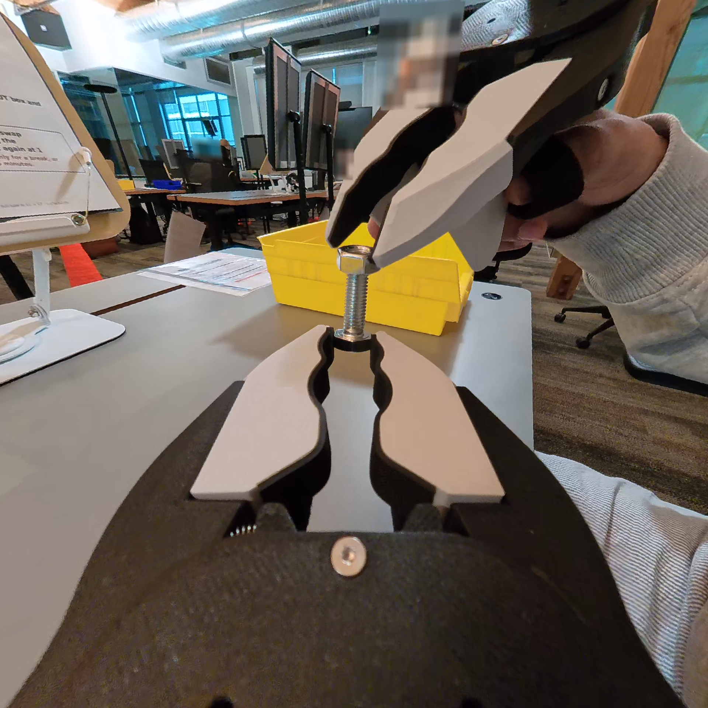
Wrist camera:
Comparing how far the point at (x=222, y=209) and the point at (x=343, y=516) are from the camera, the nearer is the point at (x=343, y=516).
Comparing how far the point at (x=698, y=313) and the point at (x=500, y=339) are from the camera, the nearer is the point at (x=698, y=313).
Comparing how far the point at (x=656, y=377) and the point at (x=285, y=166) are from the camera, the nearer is the point at (x=656, y=377).
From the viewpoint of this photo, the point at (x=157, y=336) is 39 cm away.
